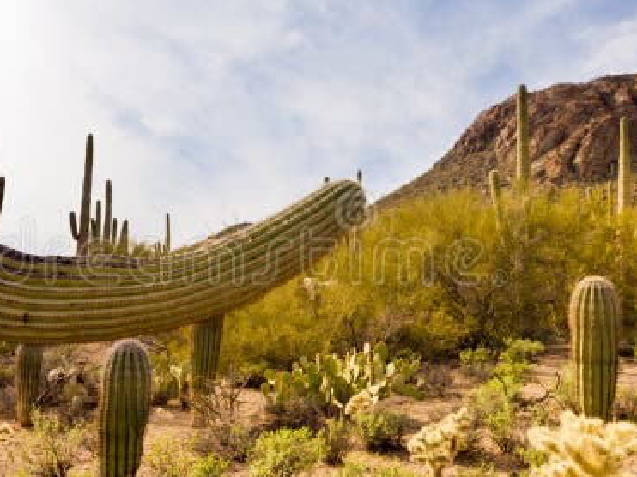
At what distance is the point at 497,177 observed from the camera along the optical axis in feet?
50.3

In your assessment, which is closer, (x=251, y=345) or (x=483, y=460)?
(x=483, y=460)

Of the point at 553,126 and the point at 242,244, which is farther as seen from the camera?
the point at 553,126

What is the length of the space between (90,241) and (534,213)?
9995 millimetres

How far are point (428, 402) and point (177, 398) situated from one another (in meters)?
3.50

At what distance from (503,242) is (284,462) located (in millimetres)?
8082

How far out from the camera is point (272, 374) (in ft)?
27.5

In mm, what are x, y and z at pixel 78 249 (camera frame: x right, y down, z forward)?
(-5836, 280, 14250)

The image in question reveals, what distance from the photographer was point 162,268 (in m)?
1.76

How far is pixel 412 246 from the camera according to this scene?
11.9 m

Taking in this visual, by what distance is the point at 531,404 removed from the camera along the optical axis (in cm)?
734

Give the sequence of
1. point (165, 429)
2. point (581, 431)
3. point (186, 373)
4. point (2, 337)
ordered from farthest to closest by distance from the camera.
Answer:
point (186, 373)
point (165, 429)
point (581, 431)
point (2, 337)

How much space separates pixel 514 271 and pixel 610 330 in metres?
5.85

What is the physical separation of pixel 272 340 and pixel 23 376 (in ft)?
12.2

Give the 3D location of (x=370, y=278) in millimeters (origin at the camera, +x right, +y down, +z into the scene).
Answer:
(871, 739, 11315)

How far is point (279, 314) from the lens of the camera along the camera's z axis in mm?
10007

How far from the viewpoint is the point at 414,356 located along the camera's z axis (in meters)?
9.71

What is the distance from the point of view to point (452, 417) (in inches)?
169

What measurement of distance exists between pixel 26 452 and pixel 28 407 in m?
2.13

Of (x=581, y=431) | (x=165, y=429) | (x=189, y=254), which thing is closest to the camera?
(x=189, y=254)

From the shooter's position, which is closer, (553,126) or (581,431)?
(581,431)

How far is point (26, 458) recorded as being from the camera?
523cm

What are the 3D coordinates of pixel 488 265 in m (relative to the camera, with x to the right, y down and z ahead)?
(3.11, 0.51, 12.00)
